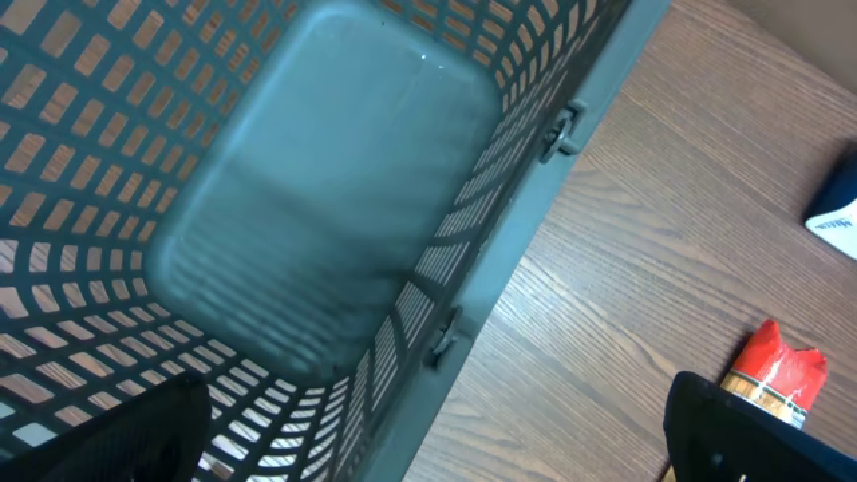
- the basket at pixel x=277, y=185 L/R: Left
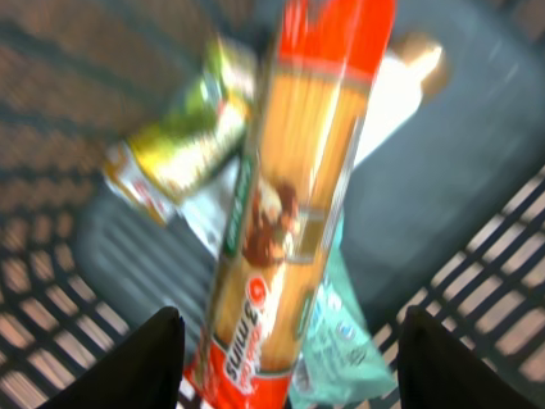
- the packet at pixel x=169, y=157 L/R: Left
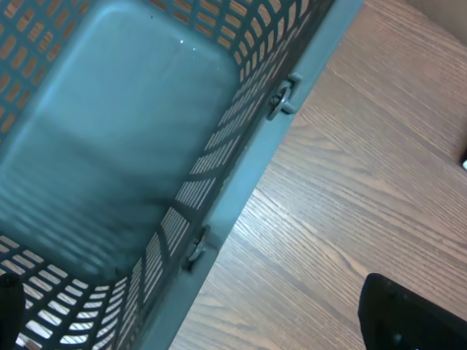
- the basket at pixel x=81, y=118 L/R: Left
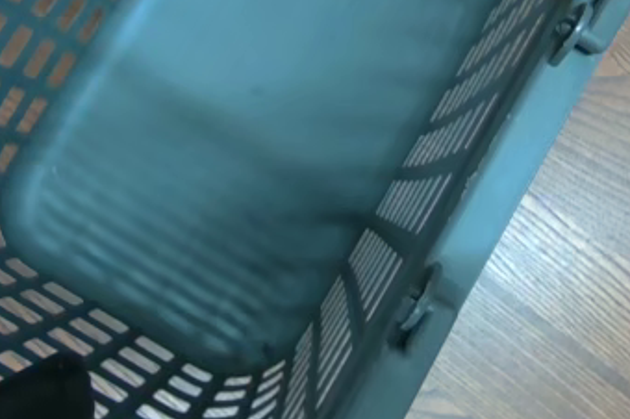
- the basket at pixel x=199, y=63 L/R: Left
